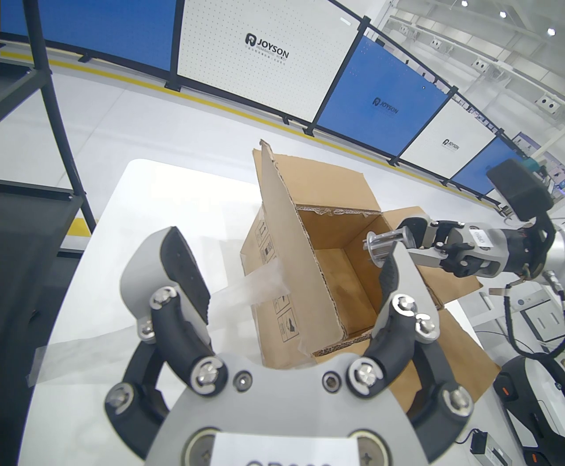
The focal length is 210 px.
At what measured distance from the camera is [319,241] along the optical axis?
52.2 centimetres

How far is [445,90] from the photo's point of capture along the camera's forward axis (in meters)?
2.319

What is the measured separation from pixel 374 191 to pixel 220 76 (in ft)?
6.315

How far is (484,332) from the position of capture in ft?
5.194

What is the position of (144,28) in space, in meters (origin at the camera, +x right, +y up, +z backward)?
(-1.139, 1.630, -1.531)

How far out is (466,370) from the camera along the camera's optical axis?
0.274 meters

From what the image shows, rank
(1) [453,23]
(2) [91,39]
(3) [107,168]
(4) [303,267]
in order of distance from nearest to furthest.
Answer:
(4) [303,267], (3) [107,168], (2) [91,39], (1) [453,23]

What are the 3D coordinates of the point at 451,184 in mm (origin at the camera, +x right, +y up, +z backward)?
(2882, 864, -3604)

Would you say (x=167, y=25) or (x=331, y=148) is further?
(x=331, y=148)

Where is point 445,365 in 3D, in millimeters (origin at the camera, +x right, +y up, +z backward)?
(56, -47, -71)

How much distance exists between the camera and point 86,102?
136.6cm

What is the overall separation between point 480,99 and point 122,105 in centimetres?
514.7

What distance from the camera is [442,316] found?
34.9 cm

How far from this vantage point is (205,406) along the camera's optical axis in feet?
0.178

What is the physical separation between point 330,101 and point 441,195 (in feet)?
7.344

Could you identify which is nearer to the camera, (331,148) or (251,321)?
(251,321)

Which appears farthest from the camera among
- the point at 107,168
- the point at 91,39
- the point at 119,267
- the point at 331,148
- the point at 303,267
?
the point at 331,148

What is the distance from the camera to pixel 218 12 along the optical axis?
1542 millimetres

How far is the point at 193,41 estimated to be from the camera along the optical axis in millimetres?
1664

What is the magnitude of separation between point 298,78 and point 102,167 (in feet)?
6.132

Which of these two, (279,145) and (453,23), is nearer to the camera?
(279,145)

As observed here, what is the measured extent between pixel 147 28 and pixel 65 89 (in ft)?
2.589

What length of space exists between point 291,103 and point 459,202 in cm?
312.1
